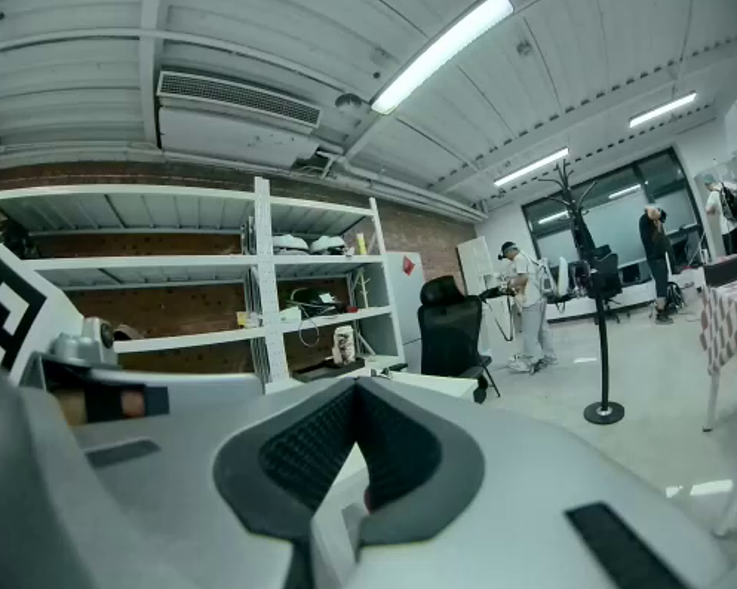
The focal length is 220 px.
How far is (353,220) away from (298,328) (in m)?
1.139

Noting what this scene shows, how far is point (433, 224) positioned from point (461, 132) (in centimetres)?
161.6

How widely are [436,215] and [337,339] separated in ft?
11.084

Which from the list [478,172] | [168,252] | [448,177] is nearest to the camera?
[168,252]

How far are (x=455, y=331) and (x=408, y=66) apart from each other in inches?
69.41

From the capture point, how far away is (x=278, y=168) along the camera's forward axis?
1.880 metres

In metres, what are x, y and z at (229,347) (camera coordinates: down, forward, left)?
(0.444, 1.595, 1.099)

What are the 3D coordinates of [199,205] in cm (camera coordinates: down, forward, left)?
(-56.1, 117.6, 111.2)

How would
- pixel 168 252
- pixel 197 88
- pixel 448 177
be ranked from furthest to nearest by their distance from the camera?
pixel 448 177 > pixel 168 252 > pixel 197 88

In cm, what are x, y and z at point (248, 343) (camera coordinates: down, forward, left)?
(41.8, 169.9, 98.1)

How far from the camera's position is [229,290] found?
164.3 centimetres

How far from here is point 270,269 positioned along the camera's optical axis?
1260mm

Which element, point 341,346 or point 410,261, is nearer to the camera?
point 341,346

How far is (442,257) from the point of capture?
3569 mm

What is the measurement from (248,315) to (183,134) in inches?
60.39

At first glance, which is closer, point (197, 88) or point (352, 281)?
point (197, 88)

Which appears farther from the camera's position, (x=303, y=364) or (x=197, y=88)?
(x=303, y=364)

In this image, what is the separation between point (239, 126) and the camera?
4.269ft

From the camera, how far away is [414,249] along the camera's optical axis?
3.148 m

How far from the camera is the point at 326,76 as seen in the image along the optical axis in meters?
1.191

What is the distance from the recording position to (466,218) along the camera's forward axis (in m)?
4.240

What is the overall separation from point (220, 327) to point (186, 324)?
0.264 metres

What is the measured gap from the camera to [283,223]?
174.8 centimetres
